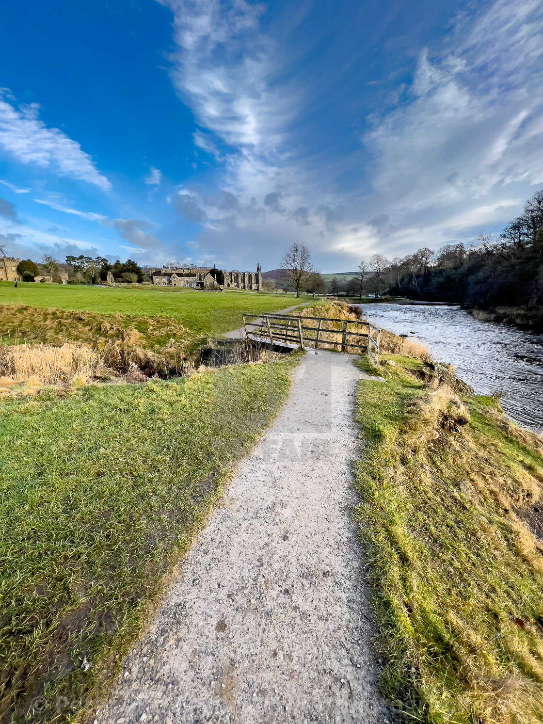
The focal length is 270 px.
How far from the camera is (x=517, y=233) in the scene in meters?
36.3

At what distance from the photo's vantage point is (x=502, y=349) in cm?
1827

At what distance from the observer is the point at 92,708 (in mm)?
1750

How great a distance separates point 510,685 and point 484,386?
12411 mm

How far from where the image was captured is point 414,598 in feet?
8.61

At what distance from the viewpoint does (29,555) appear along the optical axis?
2.66 m

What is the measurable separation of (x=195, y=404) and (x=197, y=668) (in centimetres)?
469

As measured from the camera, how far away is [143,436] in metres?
4.93

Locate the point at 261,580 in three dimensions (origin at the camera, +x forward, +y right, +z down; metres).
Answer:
(2.68, -0.10, 2.19)

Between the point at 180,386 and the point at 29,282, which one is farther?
the point at 29,282

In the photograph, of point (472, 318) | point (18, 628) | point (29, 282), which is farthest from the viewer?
point (29, 282)

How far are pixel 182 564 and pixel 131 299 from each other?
27.2m

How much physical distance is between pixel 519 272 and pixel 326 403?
3947cm

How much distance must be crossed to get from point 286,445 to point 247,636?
2.90m

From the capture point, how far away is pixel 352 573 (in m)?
2.76

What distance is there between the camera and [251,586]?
103 inches

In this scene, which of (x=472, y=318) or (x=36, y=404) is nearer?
(x=36, y=404)

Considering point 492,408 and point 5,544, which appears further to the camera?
point 492,408

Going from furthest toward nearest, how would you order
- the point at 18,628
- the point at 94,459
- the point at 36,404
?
the point at 36,404 > the point at 94,459 > the point at 18,628

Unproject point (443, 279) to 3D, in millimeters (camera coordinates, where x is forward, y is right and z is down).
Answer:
(58781, 37848, -18257)

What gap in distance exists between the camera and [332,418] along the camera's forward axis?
5.96 meters

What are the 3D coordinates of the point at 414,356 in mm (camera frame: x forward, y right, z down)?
(14914, 7978, -325)

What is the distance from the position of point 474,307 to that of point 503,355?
29.7 m
